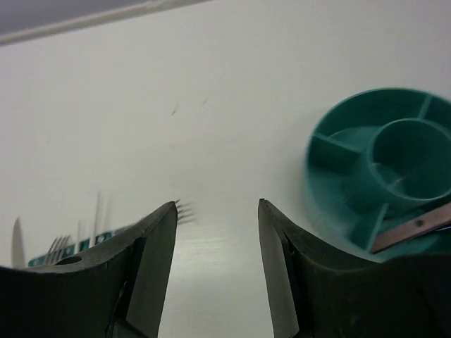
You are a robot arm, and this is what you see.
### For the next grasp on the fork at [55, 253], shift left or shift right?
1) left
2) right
1) left

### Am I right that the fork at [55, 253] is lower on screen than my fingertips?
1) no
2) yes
2) yes

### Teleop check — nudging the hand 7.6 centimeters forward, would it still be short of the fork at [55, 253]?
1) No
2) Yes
1) No

